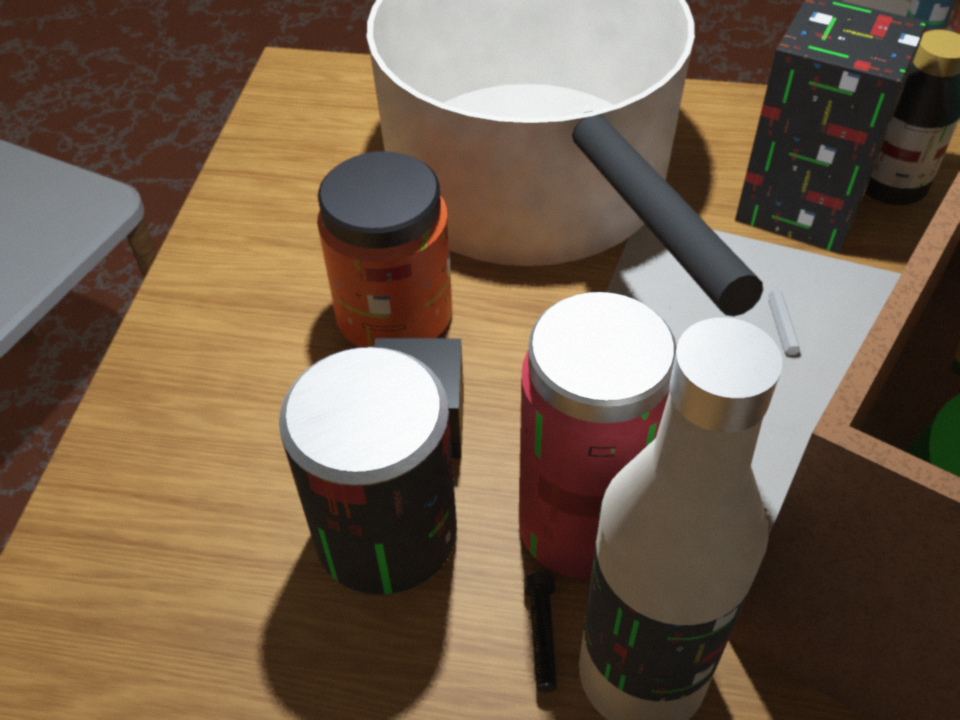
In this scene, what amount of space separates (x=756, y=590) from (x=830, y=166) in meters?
0.286

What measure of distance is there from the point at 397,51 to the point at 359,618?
0.383 metres

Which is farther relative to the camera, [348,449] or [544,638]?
[544,638]

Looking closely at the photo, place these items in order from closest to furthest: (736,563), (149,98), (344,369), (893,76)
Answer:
(736,563), (344,369), (893,76), (149,98)

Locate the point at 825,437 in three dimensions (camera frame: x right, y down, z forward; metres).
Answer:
(0.119, 0.027, 0.339)

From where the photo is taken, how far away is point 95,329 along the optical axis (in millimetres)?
1690

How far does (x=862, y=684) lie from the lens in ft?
1.410

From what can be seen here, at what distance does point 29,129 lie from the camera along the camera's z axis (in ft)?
6.719

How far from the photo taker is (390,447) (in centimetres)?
41.3

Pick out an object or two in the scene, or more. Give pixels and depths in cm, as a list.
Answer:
- bottle (920,123): 61.3 cm
- can (373,467): 40.7 cm

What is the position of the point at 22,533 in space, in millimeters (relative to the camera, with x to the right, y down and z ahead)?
(-240, 91, 516)

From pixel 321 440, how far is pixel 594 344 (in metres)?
0.122

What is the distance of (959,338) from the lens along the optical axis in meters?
0.583

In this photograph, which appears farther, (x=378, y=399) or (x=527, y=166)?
(x=527, y=166)

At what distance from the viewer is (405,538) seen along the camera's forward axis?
448 millimetres

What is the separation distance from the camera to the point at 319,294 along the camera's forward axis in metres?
0.621

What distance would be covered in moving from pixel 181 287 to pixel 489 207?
204mm

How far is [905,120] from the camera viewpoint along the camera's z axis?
61.6cm
